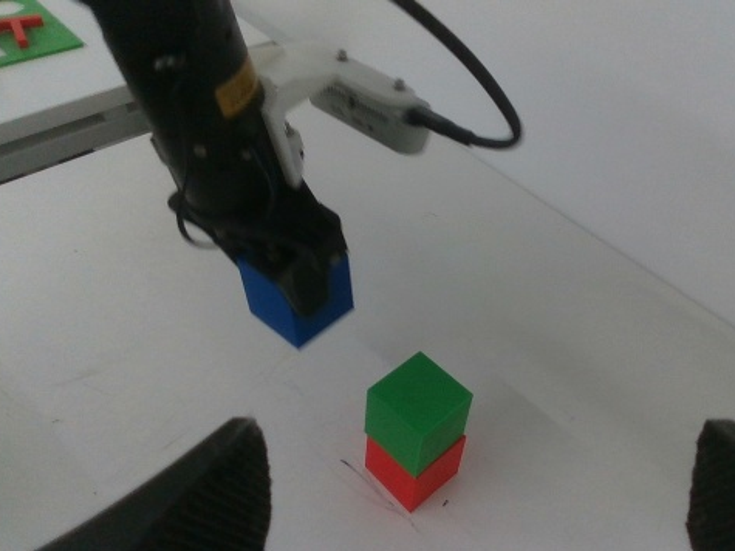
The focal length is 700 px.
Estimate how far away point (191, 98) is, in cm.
28.1
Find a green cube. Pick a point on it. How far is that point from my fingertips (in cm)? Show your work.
Where the fingertips would meet: pixel (480, 470), depth ≈ 11.9 cm
Green cube: pixel (418, 407), depth ≈ 44.0 cm
Forward = object depth - fingertip depth = 44.0 - 11.9 = 32.1 cm
Right of the fingertips ≈ -1.9 cm
Down from the fingertips ≈ 4.7 cm
Total distance = sqrt(forward^2 + right^2 + down^2) = sqrt(32.1^2 + (-1.9)^2 + 4.7^2) = 32.5 cm
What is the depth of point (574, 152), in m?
0.728
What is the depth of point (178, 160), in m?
0.309
